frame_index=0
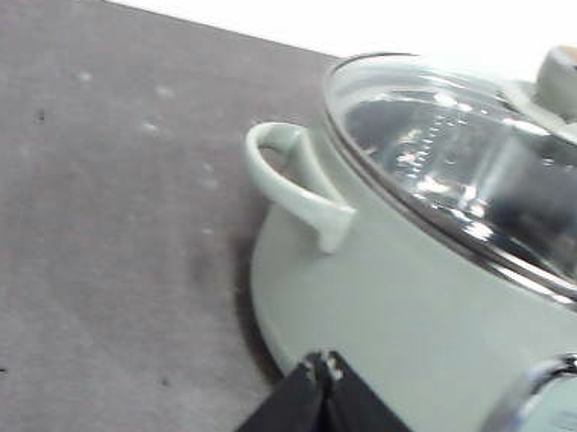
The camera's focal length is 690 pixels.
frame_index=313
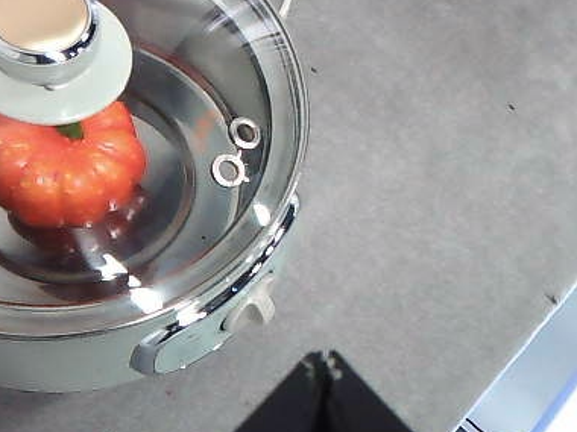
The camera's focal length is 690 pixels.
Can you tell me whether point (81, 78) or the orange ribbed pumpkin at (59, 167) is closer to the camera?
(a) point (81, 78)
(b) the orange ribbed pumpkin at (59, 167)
a
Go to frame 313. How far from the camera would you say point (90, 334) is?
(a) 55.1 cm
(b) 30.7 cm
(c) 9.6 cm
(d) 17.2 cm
b
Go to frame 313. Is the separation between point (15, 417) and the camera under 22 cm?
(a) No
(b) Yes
a
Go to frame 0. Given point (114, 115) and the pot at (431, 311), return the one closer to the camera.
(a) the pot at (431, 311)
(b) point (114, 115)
a
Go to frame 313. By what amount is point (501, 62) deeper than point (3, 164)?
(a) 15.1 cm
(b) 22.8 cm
b
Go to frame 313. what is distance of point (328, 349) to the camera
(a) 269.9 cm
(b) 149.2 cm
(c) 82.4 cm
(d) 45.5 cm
d
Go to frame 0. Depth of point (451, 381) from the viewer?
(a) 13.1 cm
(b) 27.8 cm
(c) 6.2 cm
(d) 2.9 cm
b
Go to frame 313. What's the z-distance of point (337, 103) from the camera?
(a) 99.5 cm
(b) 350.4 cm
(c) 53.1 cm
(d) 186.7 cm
c
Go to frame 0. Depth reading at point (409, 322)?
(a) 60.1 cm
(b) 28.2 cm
b
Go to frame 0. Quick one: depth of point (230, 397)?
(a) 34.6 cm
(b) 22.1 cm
a
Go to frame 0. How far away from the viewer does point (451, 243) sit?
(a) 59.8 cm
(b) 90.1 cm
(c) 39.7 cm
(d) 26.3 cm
d
